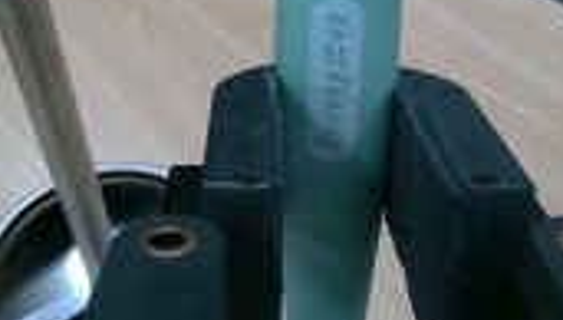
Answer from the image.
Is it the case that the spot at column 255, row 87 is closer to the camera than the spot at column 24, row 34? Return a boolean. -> true
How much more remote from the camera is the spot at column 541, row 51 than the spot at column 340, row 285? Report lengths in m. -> roughly 0.377 m
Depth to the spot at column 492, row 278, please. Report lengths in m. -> roughly 0.078 m
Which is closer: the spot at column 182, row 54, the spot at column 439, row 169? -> the spot at column 439, row 169
